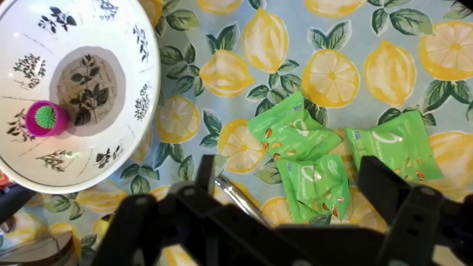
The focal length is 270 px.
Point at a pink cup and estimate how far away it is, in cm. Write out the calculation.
Location: (61, 121)
Edge pixels: (46, 100), (46, 136)
Span in pixels = 136 - 100 = 36 px
Physical span: about 5.9 cm
Distance from the camera = focal length * physical span / span in pixels = 270 * 5.9 / 36 = 44.2 cm
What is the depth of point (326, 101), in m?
0.37
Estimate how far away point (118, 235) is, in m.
0.09
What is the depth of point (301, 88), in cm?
37.9
